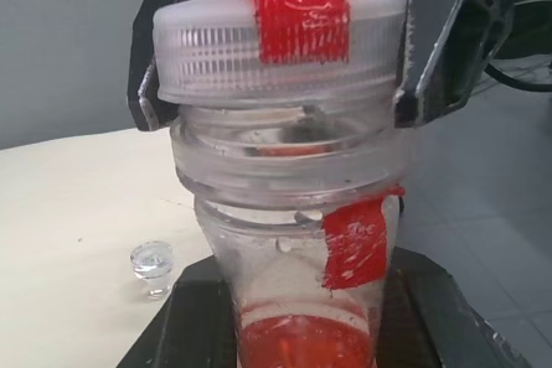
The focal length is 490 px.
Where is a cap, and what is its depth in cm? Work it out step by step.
Pixel: (216, 57)
Edges: (155, 55), (401, 34)
Apparent size = √((401 − 155)² + (55 − 34)²) = 247 px
Physical size ≈ 3.3 cm
Depth = focal length × physical size ÷ apparent size = 490 × 3.3 ÷ 247 = 6.5 cm
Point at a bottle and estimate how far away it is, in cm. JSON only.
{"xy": [290, 153], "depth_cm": 6.4}
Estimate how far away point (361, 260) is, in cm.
6.8
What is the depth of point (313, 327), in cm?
7.6
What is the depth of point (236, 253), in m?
0.072
